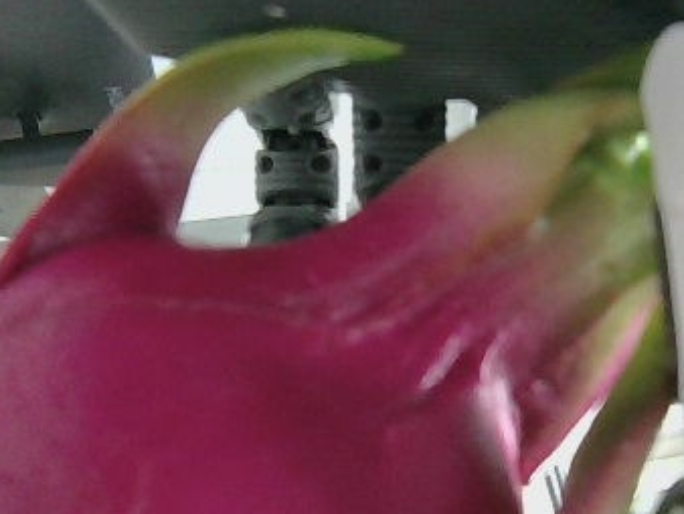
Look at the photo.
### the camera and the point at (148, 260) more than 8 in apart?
No.

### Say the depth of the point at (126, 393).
About 3.6 in.

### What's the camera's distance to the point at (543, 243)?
About 3.8 in.

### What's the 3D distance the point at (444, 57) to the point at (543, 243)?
About 1.0 in.

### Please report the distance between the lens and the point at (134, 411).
About 3.6 in.

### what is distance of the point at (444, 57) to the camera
About 4.1 in.

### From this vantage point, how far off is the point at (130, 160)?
About 4.2 in.

